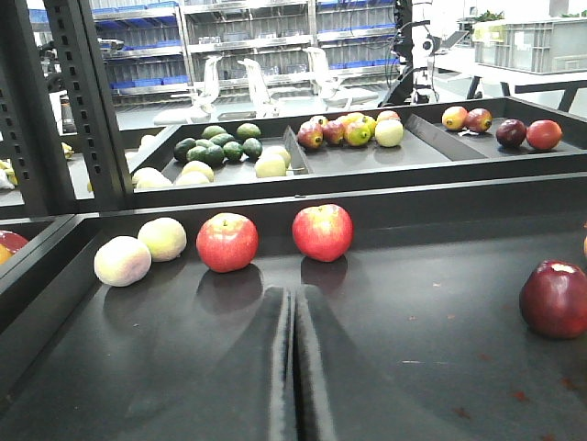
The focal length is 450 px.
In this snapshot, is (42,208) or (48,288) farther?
(42,208)

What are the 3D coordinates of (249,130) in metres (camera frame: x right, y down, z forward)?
(-0.135, -0.256, 1.512)

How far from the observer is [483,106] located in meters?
1.550

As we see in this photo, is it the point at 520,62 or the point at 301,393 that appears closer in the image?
the point at 301,393

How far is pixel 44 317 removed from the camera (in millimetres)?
623

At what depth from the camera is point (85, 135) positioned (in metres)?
0.807

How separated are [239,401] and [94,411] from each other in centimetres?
49.1

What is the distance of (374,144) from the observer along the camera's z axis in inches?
54.96

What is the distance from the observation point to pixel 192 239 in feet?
2.730

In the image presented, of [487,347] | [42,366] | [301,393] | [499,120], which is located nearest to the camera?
[301,393]

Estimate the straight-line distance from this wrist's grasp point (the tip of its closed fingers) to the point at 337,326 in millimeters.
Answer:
30

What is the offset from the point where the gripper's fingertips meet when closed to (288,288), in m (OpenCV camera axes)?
(-0.002, 0.089, 0.544)

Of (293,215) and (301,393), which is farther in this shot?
(293,215)

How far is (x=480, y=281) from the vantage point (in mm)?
643

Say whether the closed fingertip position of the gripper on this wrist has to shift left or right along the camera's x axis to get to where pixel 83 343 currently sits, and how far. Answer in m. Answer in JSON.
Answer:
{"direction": "left", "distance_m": 0.265}

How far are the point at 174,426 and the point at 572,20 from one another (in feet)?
7.560

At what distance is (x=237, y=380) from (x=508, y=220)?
2.797 ft

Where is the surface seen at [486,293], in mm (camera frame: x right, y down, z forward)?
(267, 116, 615)

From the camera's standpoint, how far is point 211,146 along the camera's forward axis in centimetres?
131.4

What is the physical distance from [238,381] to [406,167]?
89.6 centimetres

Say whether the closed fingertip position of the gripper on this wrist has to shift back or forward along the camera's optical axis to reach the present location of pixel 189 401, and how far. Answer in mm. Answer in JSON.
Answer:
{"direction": "back", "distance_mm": 52}

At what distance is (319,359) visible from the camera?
81 millimetres

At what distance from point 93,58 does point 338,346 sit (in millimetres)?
842

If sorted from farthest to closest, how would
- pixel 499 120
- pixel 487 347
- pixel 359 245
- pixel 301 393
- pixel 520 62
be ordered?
pixel 520 62 → pixel 499 120 → pixel 359 245 → pixel 487 347 → pixel 301 393

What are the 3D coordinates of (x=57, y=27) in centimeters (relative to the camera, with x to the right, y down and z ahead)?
(-37.7, -29.5, 74.6)

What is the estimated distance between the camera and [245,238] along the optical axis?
0.708 m

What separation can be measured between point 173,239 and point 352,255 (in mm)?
304
